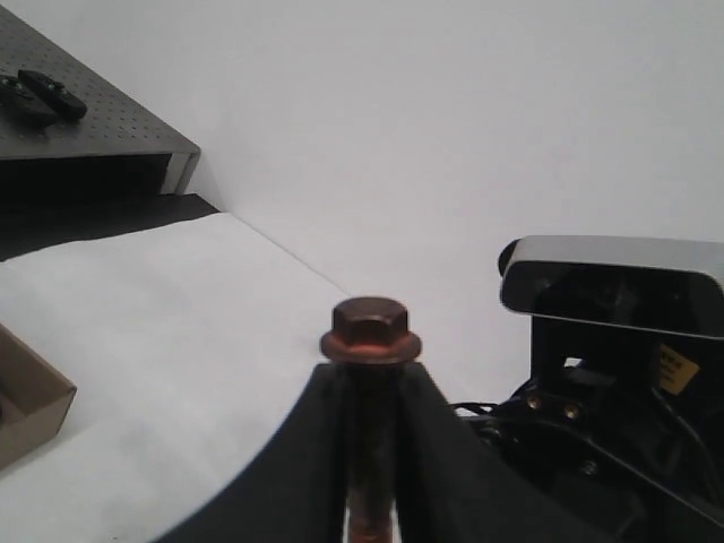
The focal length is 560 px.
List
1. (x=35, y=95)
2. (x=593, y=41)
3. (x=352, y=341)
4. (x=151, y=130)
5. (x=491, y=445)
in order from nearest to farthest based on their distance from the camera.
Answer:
(x=352, y=341)
(x=491, y=445)
(x=593, y=41)
(x=35, y=95)
(x=151, y=130)

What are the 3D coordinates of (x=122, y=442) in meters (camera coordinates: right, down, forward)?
(-0.180, 0.147, 0.423)

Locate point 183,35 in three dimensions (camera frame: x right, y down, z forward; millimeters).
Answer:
(-253, -300, 797)

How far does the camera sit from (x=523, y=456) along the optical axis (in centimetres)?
19.1

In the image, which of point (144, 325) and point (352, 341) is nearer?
point (352, 341)

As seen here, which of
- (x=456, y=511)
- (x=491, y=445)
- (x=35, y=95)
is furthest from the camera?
(x=35, y=95)

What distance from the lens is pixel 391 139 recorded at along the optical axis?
2.330ft

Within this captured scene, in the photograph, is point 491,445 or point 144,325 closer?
point 491,445

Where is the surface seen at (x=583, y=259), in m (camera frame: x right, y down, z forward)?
(0.077, 0.004, 0.196)

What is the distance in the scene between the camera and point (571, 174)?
63.7cm

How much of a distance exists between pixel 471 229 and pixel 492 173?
7.3 cm

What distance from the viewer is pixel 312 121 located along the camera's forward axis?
0.748m

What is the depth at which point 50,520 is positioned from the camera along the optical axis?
0.352 meters

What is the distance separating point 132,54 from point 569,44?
61.3 cm

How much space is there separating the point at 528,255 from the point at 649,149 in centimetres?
47.3

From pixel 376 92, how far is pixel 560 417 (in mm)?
579

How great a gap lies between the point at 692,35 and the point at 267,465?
64.7 centimetres

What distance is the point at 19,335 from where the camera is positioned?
0.457 meters

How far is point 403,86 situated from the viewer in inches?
27.19

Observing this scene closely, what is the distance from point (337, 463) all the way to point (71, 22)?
97.3 centimetres

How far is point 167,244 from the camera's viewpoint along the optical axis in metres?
0.674

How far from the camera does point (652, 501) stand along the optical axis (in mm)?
178

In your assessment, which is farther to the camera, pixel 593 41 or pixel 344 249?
pixel 344 249
